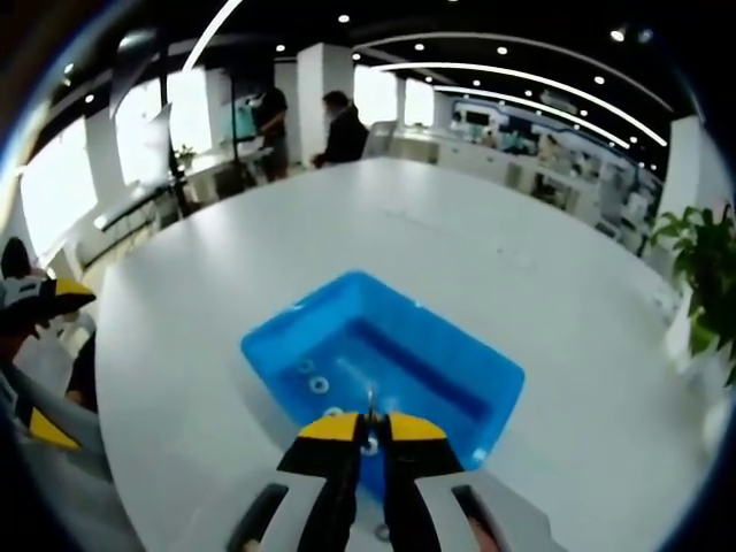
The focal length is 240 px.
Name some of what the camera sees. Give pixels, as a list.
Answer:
- tweezers [372,400]

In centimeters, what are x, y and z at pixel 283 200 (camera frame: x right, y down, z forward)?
(-21.2, -22.3, 53.4)

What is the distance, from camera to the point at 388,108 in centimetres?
409.6

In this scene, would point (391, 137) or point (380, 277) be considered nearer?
point (380, 277)

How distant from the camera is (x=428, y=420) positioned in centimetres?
16.7

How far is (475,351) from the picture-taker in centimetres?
16.2

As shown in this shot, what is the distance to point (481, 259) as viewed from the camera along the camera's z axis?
34.7 centimetres

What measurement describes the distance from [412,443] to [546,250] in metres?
0.487

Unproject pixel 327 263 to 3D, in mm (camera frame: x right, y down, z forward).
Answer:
(-60, -39, 328)

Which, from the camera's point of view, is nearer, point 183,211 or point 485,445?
point 485,445

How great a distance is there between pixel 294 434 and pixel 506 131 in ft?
18.538

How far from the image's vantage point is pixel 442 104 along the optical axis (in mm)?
4456

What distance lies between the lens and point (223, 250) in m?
0.361

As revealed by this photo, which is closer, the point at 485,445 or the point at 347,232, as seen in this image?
the point at 485,445

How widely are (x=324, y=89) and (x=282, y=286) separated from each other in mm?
3716

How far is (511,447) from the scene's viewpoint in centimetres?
14.3

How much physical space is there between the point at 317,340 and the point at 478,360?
0.138 metres

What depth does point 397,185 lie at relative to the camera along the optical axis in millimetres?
625
